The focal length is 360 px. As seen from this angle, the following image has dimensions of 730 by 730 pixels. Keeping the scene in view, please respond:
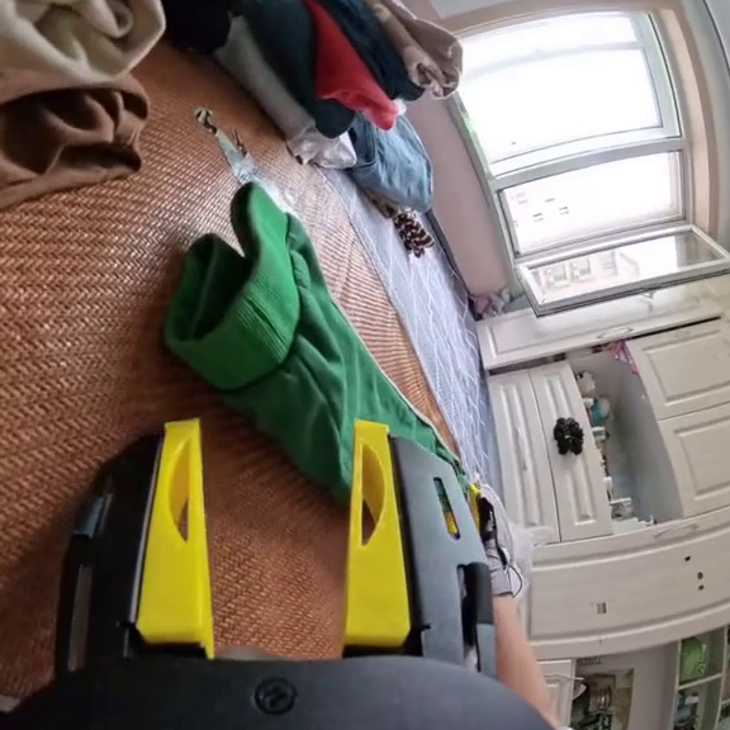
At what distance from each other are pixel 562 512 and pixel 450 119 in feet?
10.821

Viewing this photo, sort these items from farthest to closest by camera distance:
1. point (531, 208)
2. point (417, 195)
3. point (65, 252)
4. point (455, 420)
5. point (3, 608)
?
1. point (531, 208)
2. point (455, 420)
3. point (417, 195)
4. point (65, 252)
5. point (3, 608)

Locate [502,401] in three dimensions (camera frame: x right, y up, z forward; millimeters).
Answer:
(1327, -308, 3358)

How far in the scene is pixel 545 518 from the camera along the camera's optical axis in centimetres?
250.8

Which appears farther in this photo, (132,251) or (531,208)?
(531,208)

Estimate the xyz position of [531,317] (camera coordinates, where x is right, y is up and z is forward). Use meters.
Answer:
(1.783, 0.535, 3.692)

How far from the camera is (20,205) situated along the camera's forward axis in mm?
179

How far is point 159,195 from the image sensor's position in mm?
327

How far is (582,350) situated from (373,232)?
291.1cm

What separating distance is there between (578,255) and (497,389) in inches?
78.60

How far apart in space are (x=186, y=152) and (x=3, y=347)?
0.363m

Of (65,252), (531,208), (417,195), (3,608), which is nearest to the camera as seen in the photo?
(3,608)

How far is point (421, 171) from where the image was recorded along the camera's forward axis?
1435 millimetres

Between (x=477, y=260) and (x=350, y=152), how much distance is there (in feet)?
10.610

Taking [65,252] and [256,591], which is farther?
[256,591]

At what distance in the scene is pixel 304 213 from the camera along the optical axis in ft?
2.377

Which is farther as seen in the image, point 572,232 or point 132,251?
point 572,232

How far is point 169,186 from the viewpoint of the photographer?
0.346 meters

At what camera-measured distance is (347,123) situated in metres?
0.772

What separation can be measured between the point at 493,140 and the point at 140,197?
4.085 metres

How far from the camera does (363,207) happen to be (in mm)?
1206

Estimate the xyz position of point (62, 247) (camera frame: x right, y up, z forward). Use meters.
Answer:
(-0.228, 0.105, 0.208)

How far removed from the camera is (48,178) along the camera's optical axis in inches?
7.81
